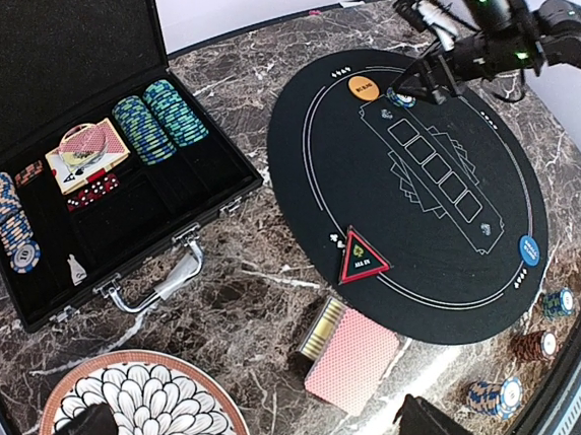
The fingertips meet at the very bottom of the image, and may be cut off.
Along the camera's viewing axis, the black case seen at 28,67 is 29.7cm out.
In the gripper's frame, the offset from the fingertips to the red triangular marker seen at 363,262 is 12.3cm to the right, 8.8cm down and 27.3cm forward.
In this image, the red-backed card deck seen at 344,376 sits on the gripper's right.
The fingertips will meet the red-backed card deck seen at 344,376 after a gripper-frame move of 8.7cm to the right, 15.4cm down and 16.4cm forward.
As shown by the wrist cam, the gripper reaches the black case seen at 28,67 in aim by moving up.
